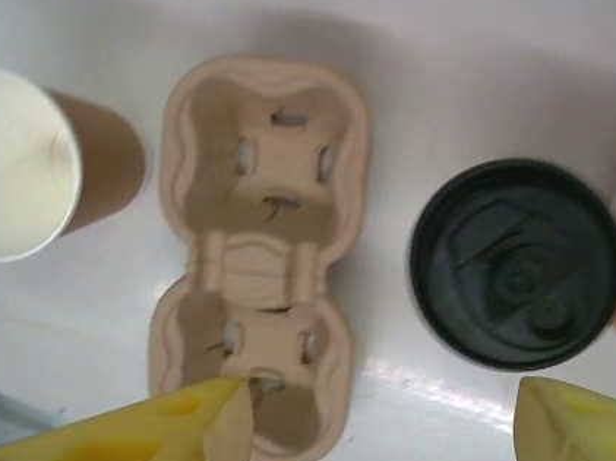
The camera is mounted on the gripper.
If a hand at the photo's centre retreats from the black lid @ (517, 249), does it go right or left?
left
If the gripper's shell got scuffed by the black lid, which side, left or right in the camera's view, would the scuff least likely be on?
left
